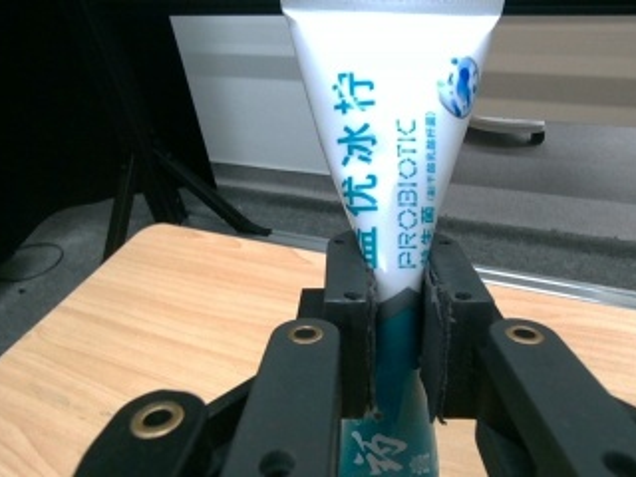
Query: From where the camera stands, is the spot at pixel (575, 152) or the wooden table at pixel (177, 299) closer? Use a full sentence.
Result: Of the spot at pixel (575, 152) and the wooden table at pixel (177, 299), nearest the camera position is the wooden table at pixel (177, 299).
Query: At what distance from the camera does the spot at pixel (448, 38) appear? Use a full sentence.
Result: From the viewpoint of this photo, the spot at pixel (448, 38) is 7.2 cm away.
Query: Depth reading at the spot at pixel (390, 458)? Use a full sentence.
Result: Measured from the camera, the spot at pixel (390, 458) is 9.4 cm away.
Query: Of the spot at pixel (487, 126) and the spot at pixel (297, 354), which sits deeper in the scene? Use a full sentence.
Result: Looking at the spot at pixel (487, 126) and the spot at pixel (297, 354), the one further back is the spot at pixel (487, 126).
